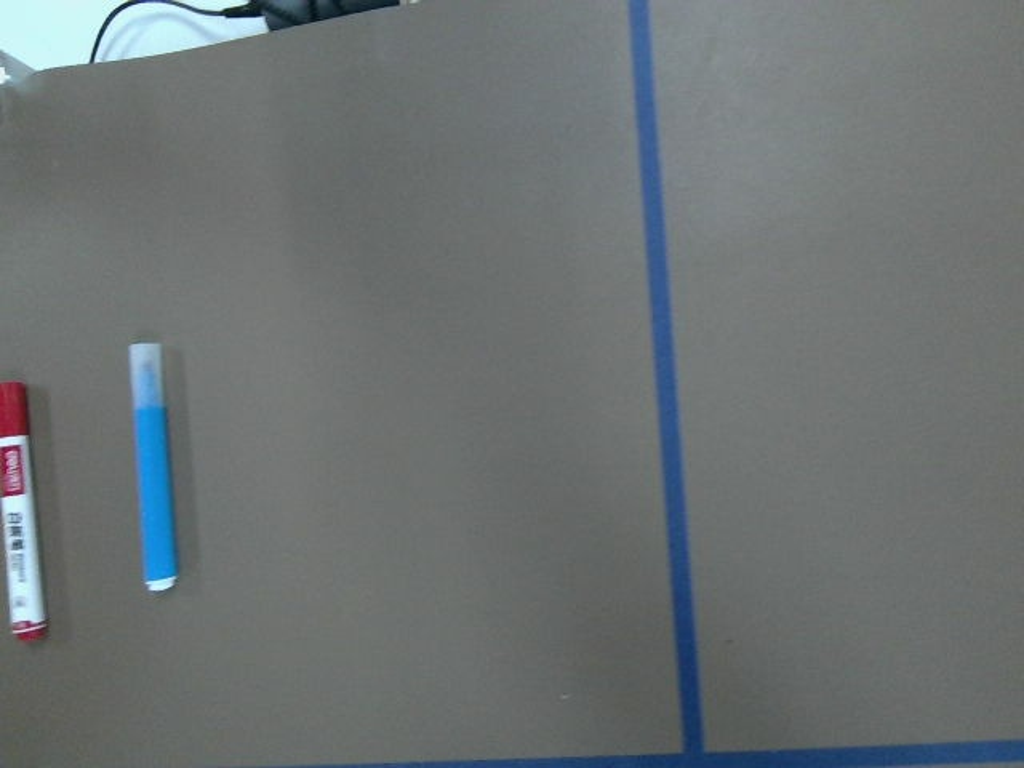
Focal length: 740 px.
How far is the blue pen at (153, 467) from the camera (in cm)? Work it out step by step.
Real span ≈ 13.3 cm
Endpoints: (145, 343), (161, 588)
Apparent span = √((161 - 145)² + (588 - 343)²) = 246 px
Depth = focal length × real span / apparent span = 740 × 13.3 / 246 = 40.0 cm
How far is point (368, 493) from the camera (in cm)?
39.2
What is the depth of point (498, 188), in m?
0.39
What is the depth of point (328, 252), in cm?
40.0
